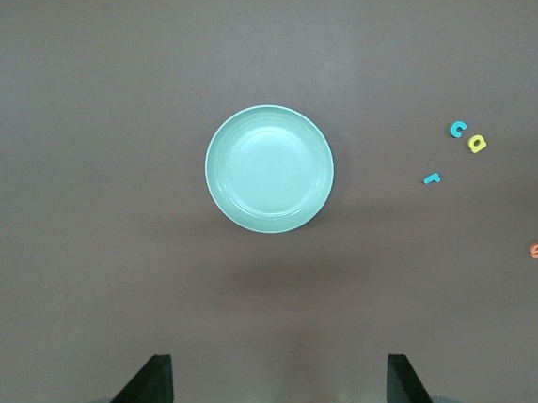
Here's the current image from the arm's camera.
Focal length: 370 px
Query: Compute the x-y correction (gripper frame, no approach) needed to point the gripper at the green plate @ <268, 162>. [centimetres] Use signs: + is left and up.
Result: 4.7, 12.5
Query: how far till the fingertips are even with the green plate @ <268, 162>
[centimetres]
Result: 42.9
